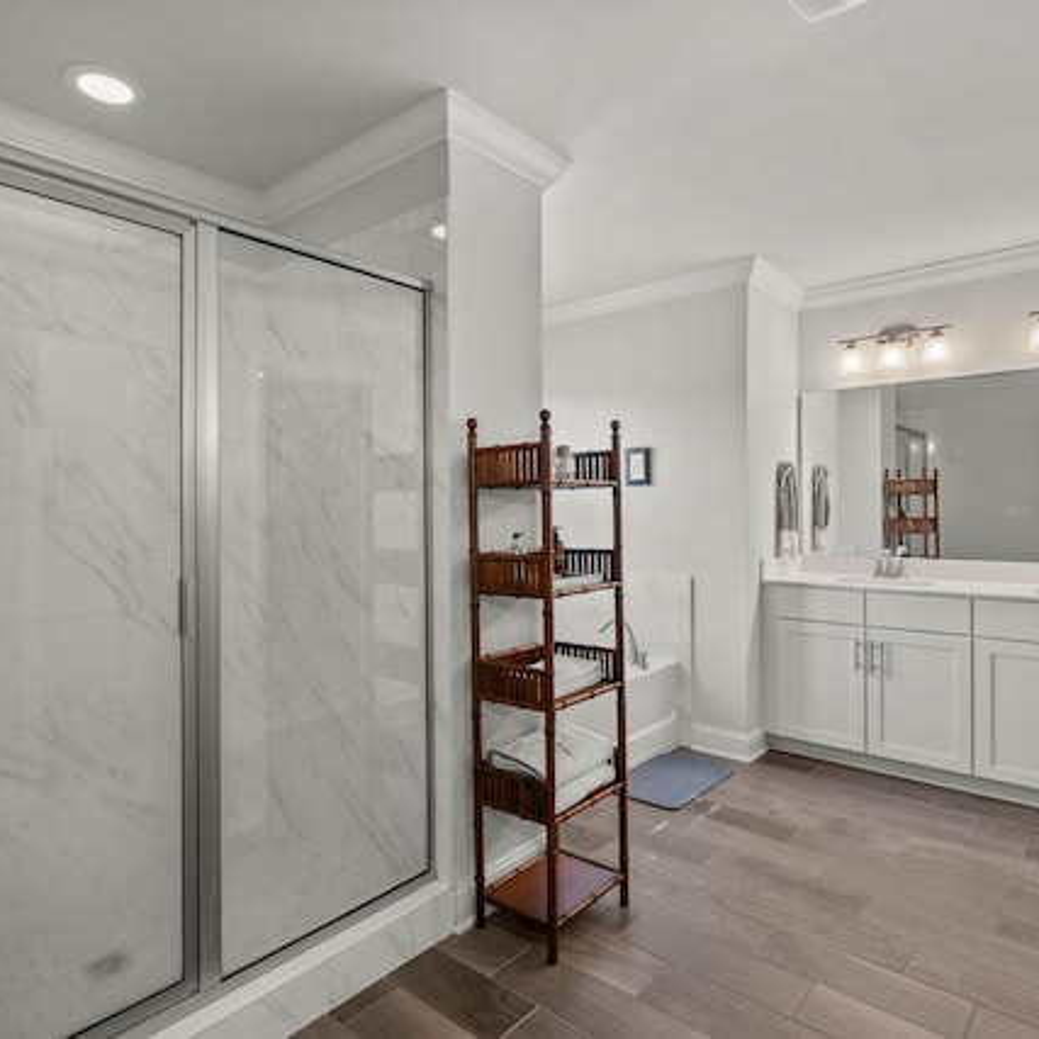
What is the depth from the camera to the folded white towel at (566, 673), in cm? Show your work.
Opposite edges: (528, 666), (604, 675)
True size parallel to the image plane ~ 24.0 cm
Size in pixels = sqrt((604 - 528)**2 + (675 - 666)**2) = 77 px
Focal length ~ 760 px
Depth = focal length * true size / size in pixels = 760 * 24.0 / 77 = 236.9 cm
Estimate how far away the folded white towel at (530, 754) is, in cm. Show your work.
Opposite edges: (487, 758), (613, 746)
True size parallel to the image plane ~ 39.0 cm
Size in pixels = sqrt((613 - 487)**2 + (758 - 746)**2) = 127 px
Depth = focal length * true size / size in pixels = 760 * 39.0 / 127 = 233.4 cm
